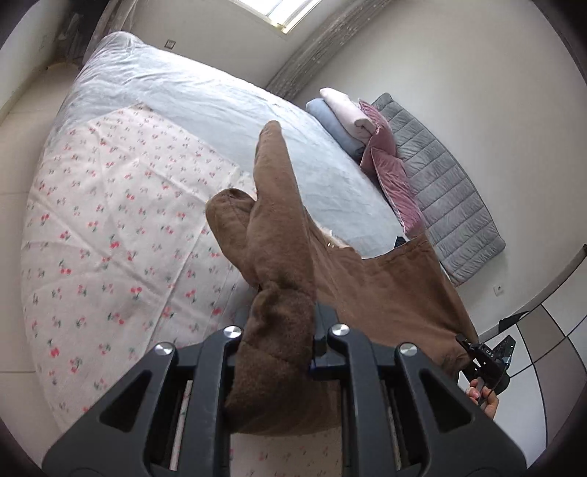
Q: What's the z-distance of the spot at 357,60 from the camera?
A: 74.8in
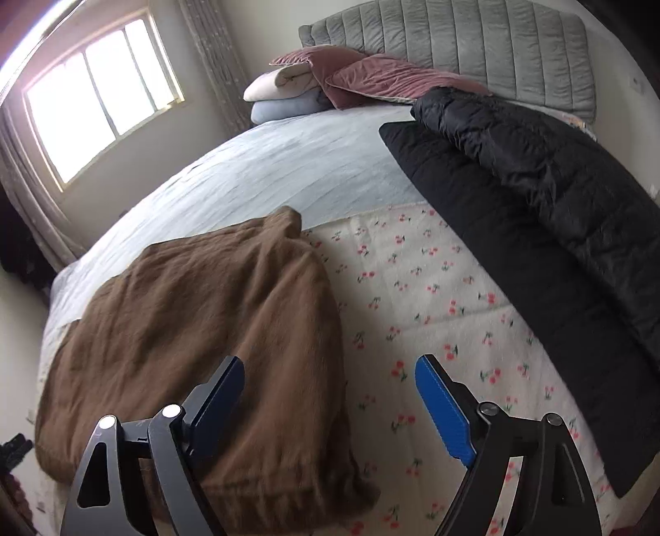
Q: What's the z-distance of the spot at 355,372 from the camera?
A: 7.8in
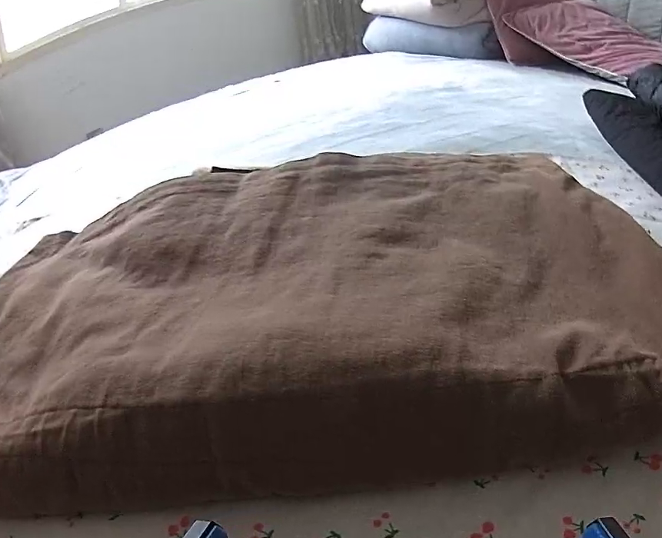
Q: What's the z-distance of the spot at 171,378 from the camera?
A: 8.7in
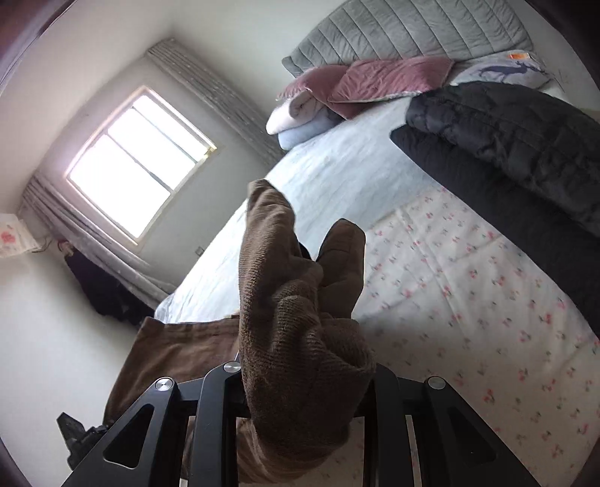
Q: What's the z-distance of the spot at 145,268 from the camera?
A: 72.5in
